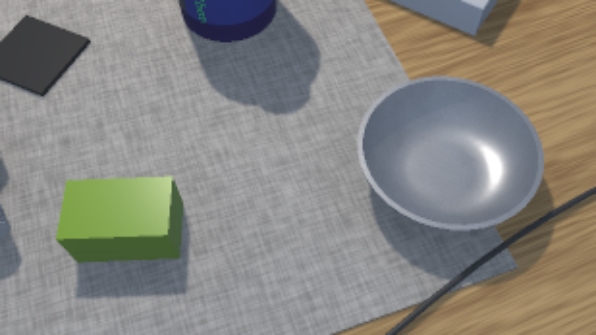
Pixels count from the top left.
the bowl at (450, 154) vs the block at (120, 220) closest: block
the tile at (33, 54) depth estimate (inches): 15
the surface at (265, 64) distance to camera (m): 0.38
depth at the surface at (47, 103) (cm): 36
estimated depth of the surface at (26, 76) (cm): 37
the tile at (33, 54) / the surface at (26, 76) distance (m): 0.02
